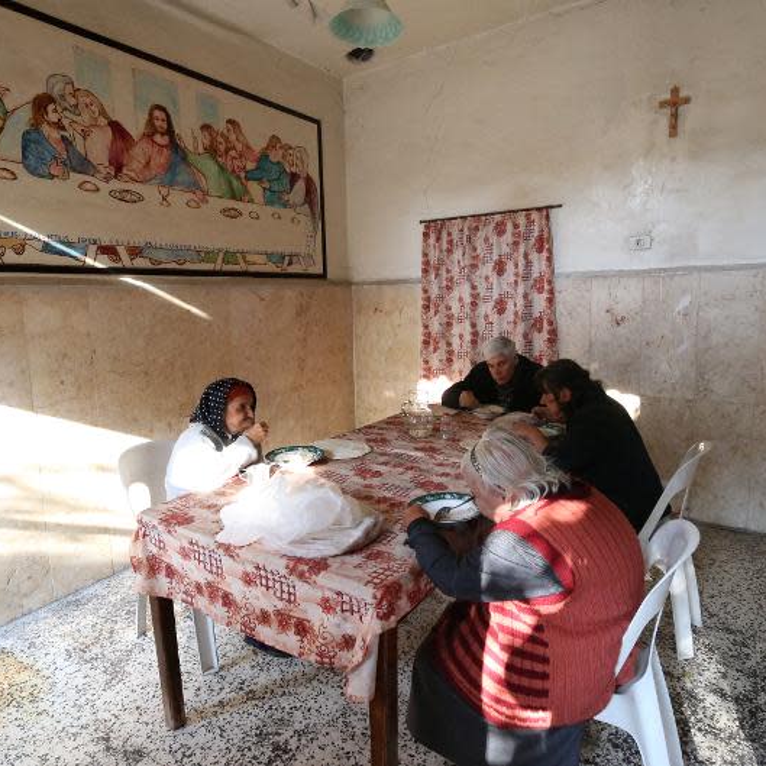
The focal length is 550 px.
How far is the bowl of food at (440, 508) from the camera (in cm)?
161.8
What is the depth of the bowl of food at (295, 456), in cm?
211.1
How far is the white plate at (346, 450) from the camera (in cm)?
226.4
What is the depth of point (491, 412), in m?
2.92
